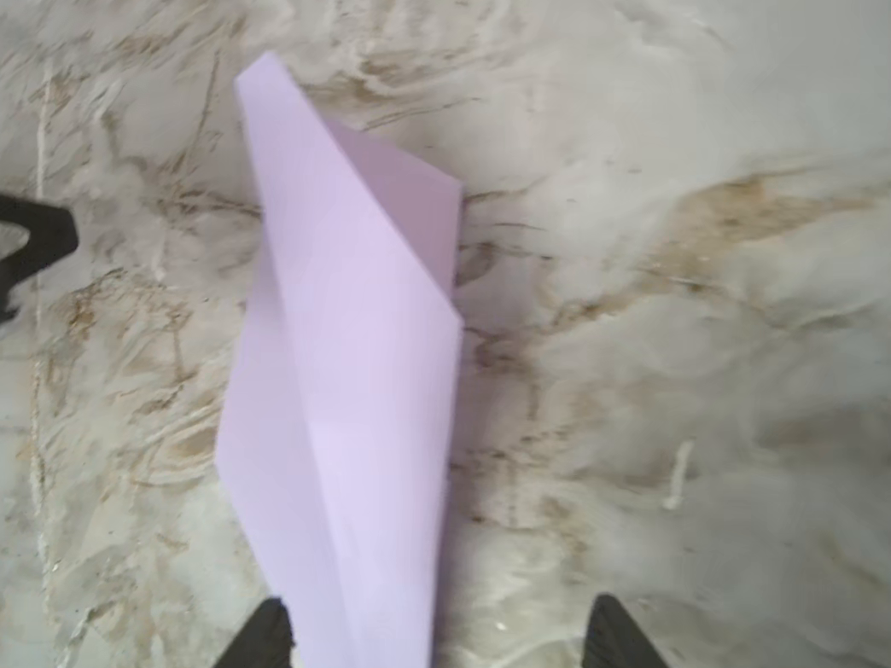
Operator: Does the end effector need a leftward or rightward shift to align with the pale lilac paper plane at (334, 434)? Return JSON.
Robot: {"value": "left"}
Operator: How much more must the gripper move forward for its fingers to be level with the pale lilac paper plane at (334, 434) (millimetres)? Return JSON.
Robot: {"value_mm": 66}
